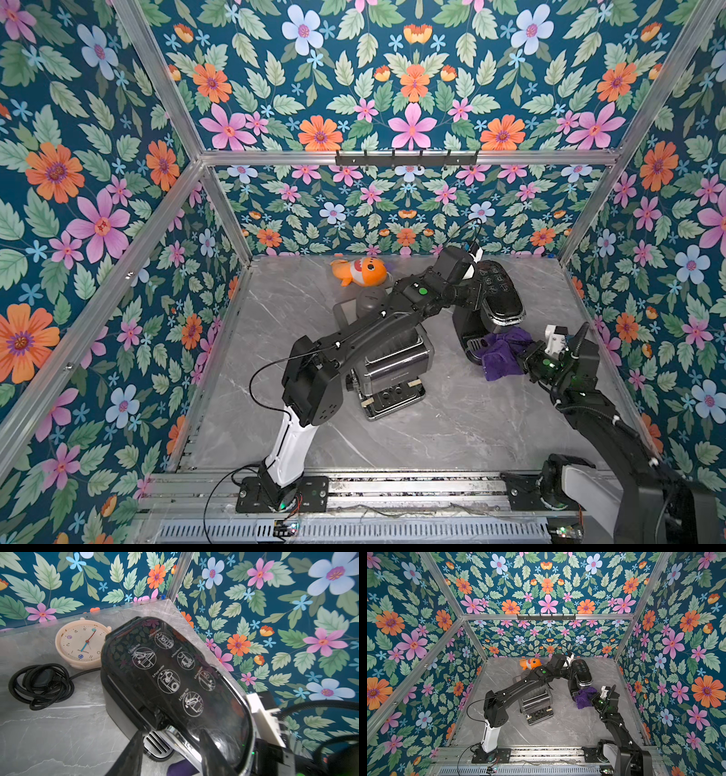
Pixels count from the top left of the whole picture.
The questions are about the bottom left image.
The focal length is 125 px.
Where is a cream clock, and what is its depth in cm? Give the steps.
Position in the image: (81, 643)
Edges: (73, 667), (87, 619)
Apparent size = √((87 - 73)² + (667 - 619)²) = 50 px
Real size ≈ 12.9 cm
Distance from the camera = focal length × real size / apparent size = 125 × 12.9 / 50 = 32.2 cm
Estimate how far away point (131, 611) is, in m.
0.456
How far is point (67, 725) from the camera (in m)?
0.262
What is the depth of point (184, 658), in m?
0.137
